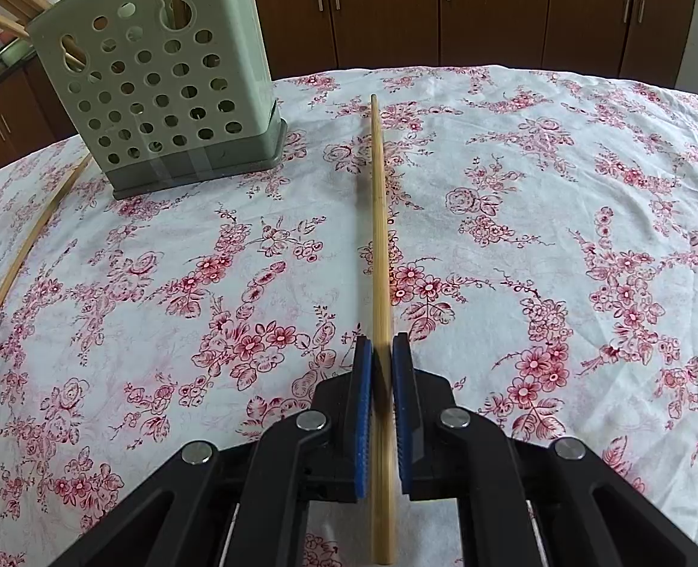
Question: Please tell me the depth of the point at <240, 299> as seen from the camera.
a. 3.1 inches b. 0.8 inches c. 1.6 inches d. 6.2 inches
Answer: d

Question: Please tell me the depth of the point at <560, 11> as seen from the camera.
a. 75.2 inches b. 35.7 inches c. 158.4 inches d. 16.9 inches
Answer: b

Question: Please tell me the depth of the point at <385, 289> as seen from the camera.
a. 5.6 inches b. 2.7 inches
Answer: a

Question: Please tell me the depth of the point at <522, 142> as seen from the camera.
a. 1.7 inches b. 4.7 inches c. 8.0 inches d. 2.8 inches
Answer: c

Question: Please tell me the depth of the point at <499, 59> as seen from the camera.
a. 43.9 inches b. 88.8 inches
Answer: a

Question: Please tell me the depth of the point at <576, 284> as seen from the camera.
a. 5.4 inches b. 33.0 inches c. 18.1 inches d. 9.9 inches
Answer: a

